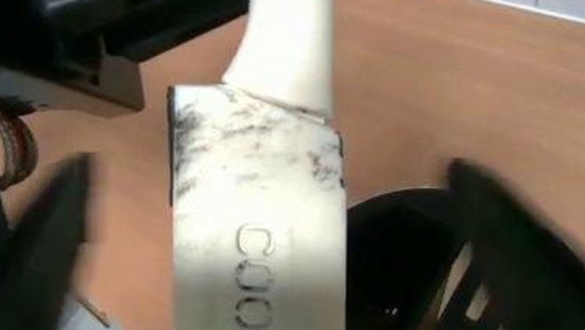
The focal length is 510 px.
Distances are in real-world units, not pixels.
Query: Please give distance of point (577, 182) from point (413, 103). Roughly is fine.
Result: approx. 0.18 metres
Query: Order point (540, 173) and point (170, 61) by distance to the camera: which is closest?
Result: point (540, 173)
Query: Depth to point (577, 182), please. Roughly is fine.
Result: approx. 0.50 metres
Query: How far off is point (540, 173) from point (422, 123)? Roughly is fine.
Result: approx. 0.12 metres
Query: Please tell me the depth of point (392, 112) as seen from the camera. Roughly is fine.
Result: approx. 0.59 metres
